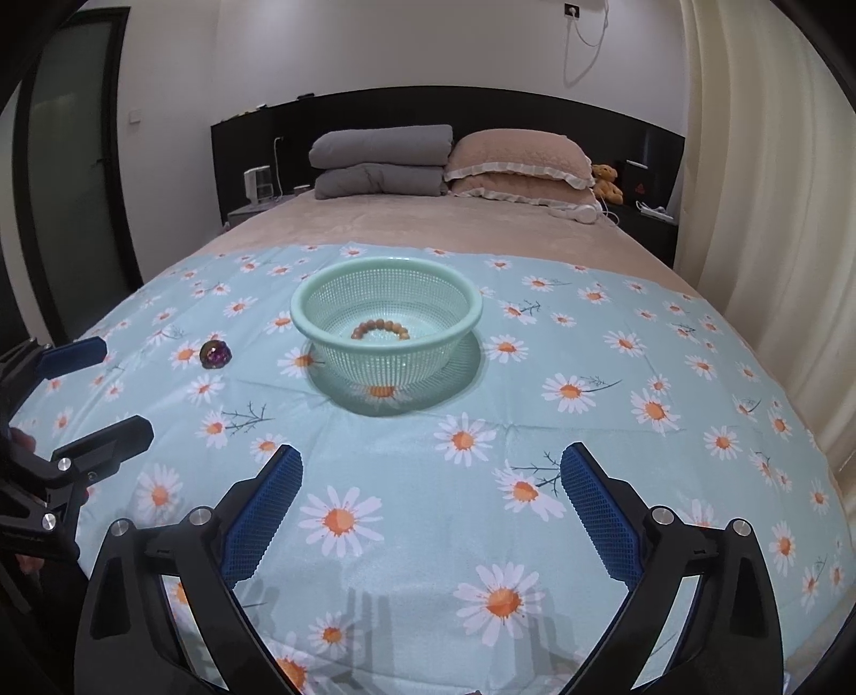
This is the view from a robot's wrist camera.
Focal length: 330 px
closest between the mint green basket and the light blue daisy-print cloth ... light blue daisy-print cloth
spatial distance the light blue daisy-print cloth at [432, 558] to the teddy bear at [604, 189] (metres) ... 1.804
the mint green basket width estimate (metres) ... 0.177
